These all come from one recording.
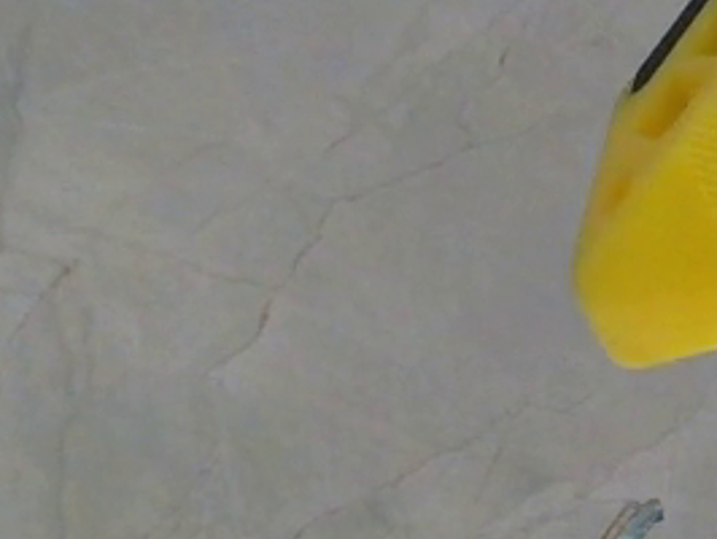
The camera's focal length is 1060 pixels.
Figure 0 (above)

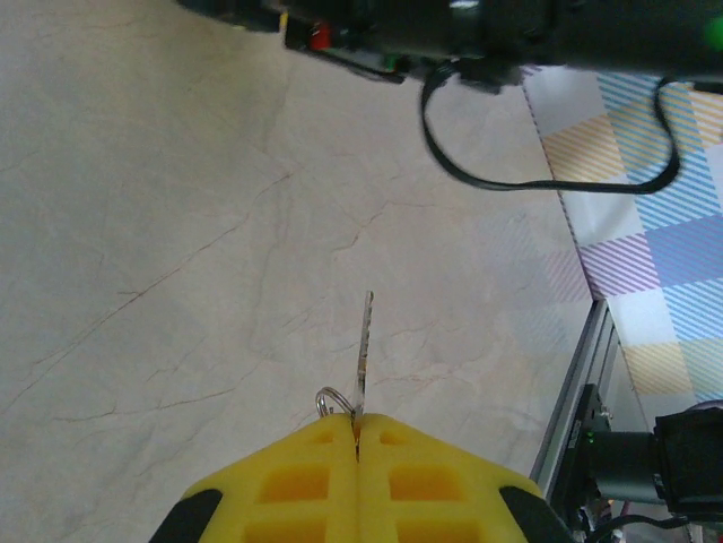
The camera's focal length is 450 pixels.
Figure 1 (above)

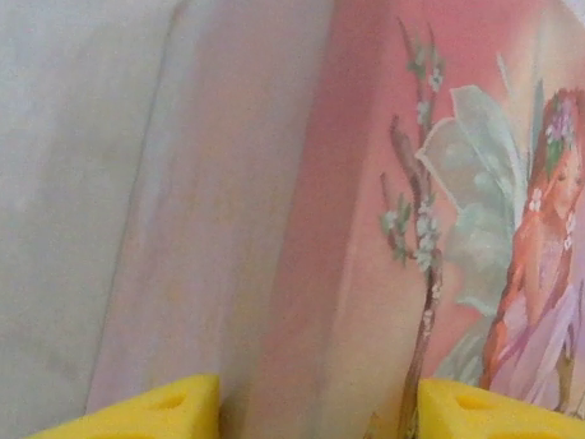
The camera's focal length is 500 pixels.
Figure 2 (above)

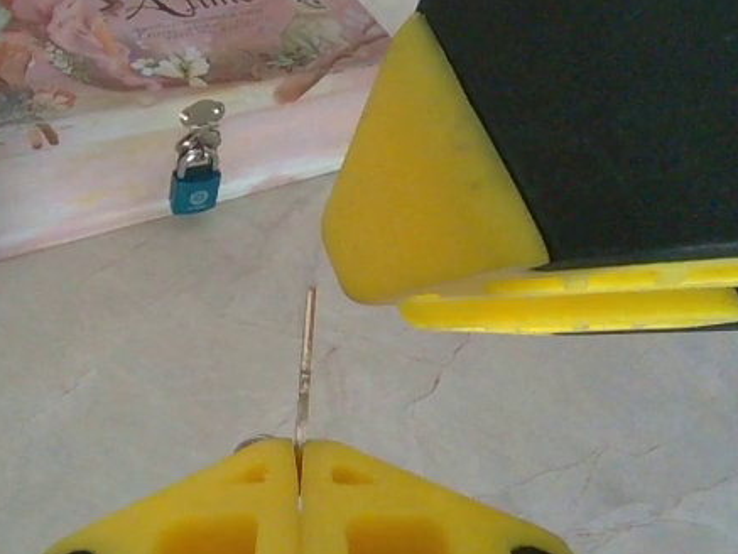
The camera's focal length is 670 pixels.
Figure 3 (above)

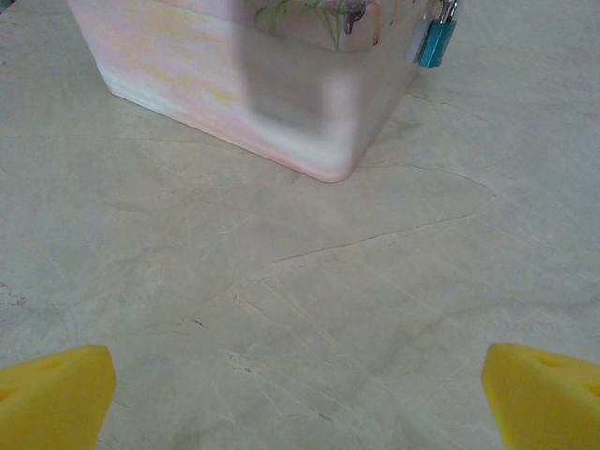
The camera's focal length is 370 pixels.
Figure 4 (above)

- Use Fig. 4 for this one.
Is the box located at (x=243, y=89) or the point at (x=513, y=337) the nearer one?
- That would be the point at (x=513, y=337).
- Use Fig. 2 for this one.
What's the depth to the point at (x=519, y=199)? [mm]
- It's about 103 mm away.
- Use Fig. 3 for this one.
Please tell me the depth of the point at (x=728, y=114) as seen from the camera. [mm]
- Around 64 mm.
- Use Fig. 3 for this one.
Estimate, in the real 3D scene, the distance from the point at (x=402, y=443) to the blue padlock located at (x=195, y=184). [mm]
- Around 161 mm, point to point.
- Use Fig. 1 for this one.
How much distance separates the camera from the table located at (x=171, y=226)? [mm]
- It's 169 mm away.
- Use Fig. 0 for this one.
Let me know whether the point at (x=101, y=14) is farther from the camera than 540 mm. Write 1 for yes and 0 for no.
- 0
